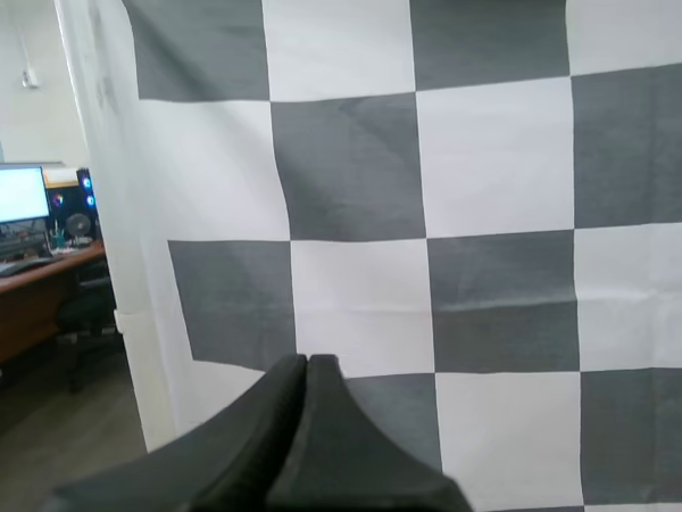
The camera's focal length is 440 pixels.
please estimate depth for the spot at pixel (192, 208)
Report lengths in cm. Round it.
About 52 centimeters from the camera.
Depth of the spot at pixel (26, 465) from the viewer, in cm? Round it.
It's about 204 centimeters away.
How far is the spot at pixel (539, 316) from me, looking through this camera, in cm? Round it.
Depth: 47 centimeters.
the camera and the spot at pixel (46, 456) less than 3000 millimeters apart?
Yes.
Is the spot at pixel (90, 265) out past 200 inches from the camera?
No.
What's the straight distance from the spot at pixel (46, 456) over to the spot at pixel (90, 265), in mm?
The distance is about 1339 millimeters.
